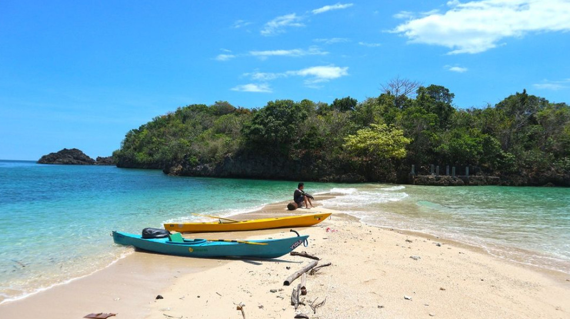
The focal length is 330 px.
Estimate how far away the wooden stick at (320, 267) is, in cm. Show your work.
Opposite edges: (309, 273), (330, 262)
True span ≈ 42.2 cm
Apparent span = √((330 − 309)² + (273 − 262)²) = 24 px
Depth = focal length × true span ÷ apparent span = 330 × 42.2 ÷ 24 = 580.3 cm
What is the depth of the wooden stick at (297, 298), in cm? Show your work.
Opposite edges: (298, 284), (296, 309)
True span ≈ 33.8 cm
Apparent span = √((298 − 296)² + (309 − 284)²) = 25 px
Depth = focal length × true span ÷ apparent span = 330 × 33.8 ÷ 25 = 446.2 cm
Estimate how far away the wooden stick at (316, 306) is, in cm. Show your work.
Opposite edges: (326, 297), (312, 311)
True span ≈ 25.3 cm
Apparent span = √((326 − 312)² + (311 − 297)²) = 20 px
Depth = focal length × true span ÷ apparent span = 330 × 25.3 ÷ 20 = 417.4 cm
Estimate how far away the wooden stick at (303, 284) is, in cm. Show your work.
Opposite edges: (303, 273), (303, 295)
True span ≈ 33.5 cm
Apparent span = 295 − 273 = 22 px
Depth = focal length × true span ÷ apparent span = 330 × 33.5 ÷ 22 = 502.5 cm
